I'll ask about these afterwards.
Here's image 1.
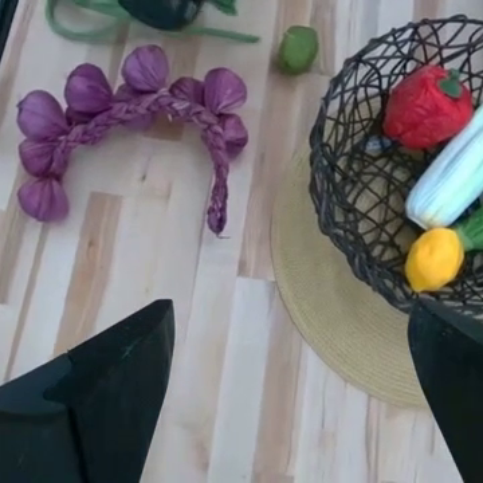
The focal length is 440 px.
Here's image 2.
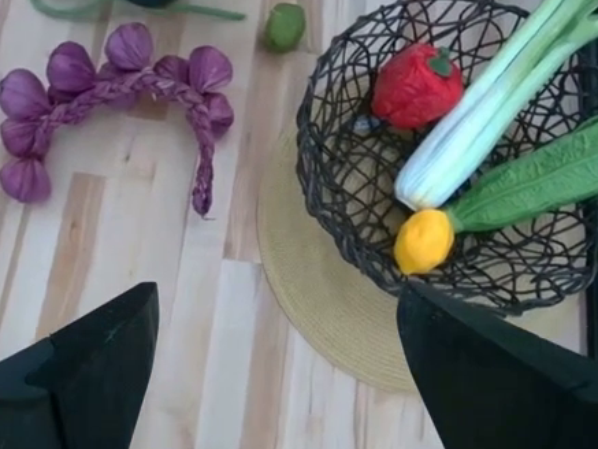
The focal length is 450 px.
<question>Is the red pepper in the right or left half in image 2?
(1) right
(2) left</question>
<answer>(1)</answer>
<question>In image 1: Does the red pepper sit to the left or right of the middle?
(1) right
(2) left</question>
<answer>(1)</answer>
